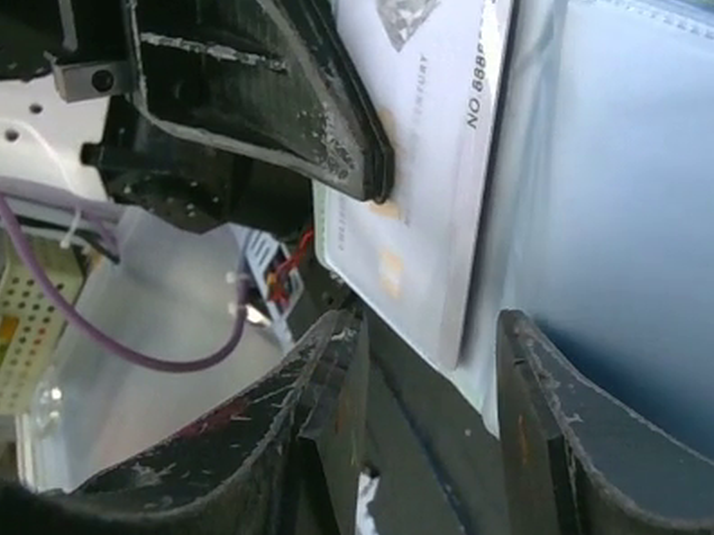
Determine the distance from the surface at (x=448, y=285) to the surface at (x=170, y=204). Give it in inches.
13.4in
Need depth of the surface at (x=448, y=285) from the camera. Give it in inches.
6.3in
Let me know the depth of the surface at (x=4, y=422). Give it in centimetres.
96.9cm
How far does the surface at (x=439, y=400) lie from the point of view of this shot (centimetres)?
41.6cm
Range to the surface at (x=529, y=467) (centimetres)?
9.7cm
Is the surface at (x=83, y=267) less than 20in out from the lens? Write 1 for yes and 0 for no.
0
